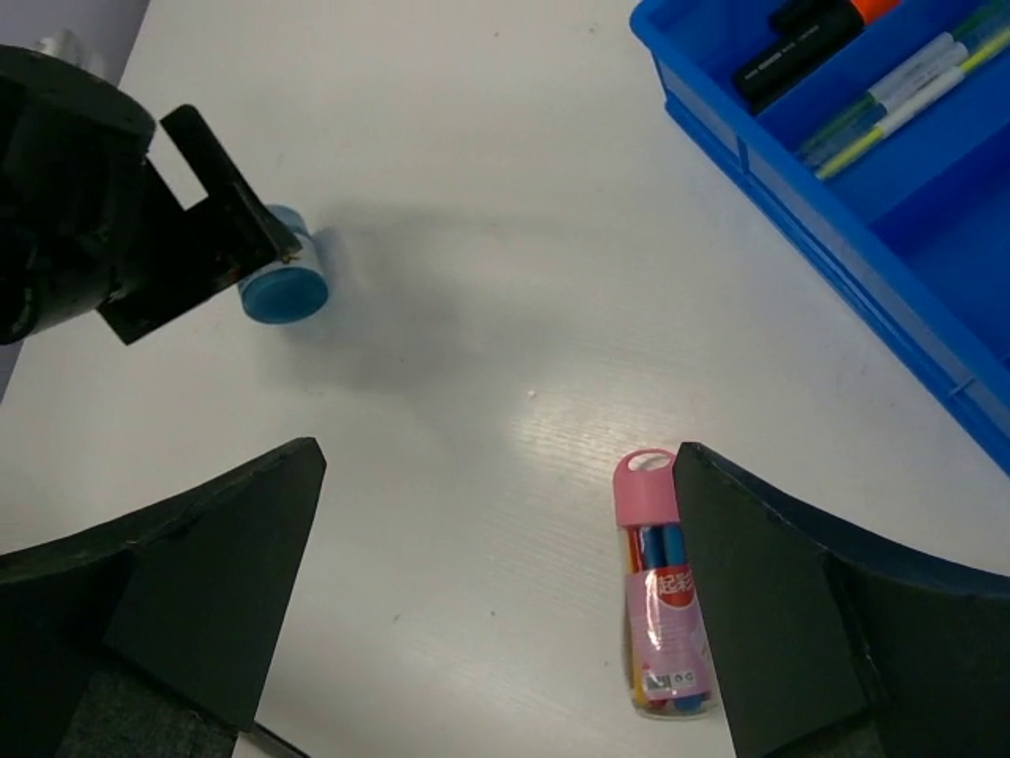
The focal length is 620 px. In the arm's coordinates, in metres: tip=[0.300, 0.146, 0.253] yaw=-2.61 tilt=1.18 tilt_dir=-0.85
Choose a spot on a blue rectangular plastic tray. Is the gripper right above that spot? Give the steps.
Blue rectangular plastic tray: pixel (906, 229)
Where the gripper would land: (682, 507)
Error right in the image ≈ 0.130 m
Error up in the image ≈ 0.138 m
Image right, in the arm's axes = (cos(yaw), sin(yaw)) = (cos(-2.61), sin(-2.61)) = (-0.862, -0.507)
Image up, in the arm's axes = (-sin(yaw), cos(yaw)) = (0.507, -0.862)
Move = error right * image right + error up * image up = 0.130 * (-0.862, -0.507) + 0.138 * (0.507, -0.862) = (-0.042, -0.185) m
Goal = tip + move = (0.300, 0.146) + (-0.042, -0.185) = (0.258, -0.039) m
Distance to move = sqrt((-0.042)^2 + (-0.185)^2) = 0.190 m
Lined up (within 0.02 m)? 0.190 >= 0.02, so no
